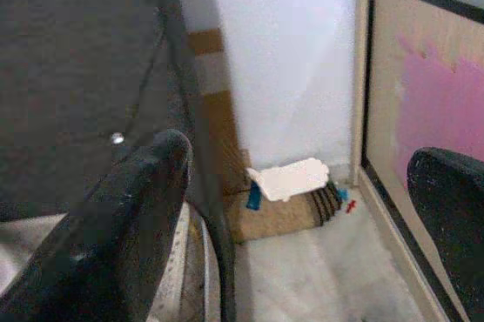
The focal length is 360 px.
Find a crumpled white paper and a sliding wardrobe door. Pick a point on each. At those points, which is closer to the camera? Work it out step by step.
Crumpled white paper: pixel (289, 179), depth: about 112.9 cm
Sliding wardrobe door: pixel (461, 97), depth: about 61.0 cm
Compare the depths: 61.0 < 112.9
Closer: sliding wardrobe door
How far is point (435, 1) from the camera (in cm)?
65.5
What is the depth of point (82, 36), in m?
0.56
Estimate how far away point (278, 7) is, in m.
0.95
